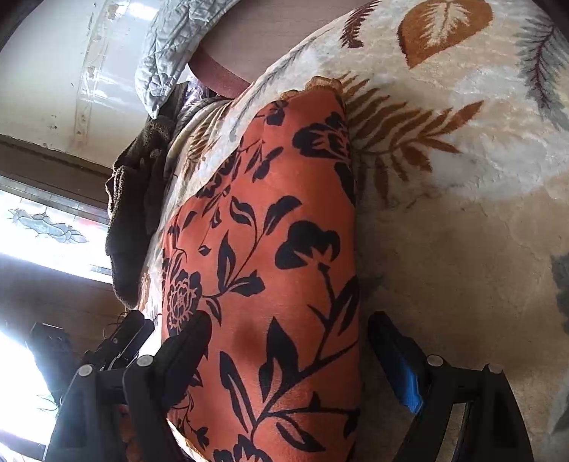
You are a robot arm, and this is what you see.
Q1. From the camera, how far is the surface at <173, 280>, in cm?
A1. 19.6 centimeters

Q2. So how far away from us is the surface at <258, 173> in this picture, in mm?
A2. 133 millimeters

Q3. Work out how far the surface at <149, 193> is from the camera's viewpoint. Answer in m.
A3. 0.541 meters

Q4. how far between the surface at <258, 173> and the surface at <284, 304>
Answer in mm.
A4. 79 millimeters

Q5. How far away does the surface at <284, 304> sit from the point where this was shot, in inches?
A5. 3.3 inches

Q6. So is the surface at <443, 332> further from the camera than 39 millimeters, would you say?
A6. yes

